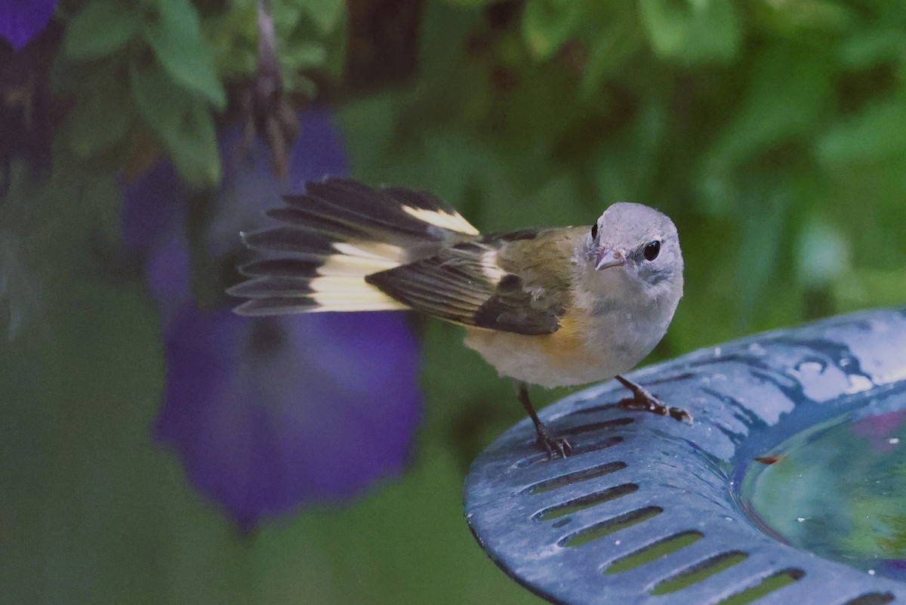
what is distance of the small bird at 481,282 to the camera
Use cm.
Approx. 36.1 cm
